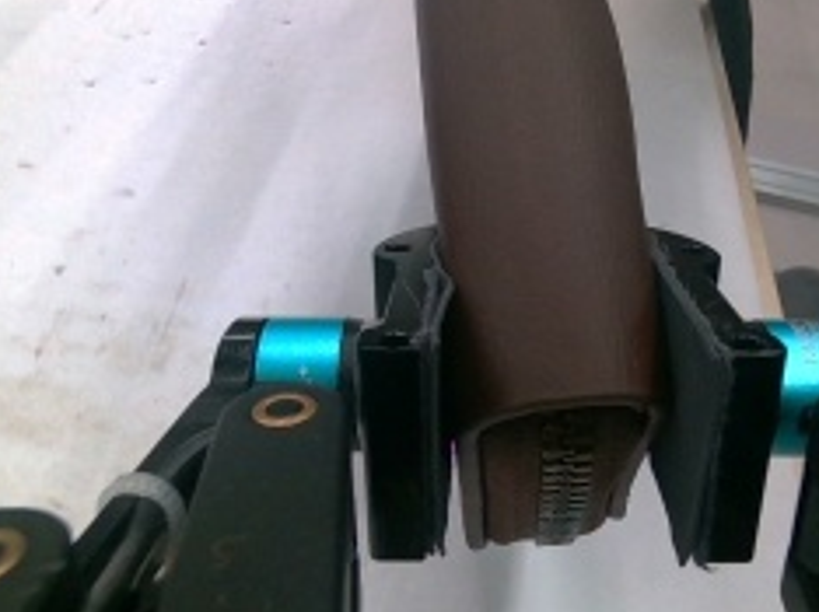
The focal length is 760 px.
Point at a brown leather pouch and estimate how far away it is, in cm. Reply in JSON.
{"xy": [551, 323], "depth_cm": 9.4}
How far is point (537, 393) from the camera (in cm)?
9.1
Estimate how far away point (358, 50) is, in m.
0.285
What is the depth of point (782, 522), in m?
0.185
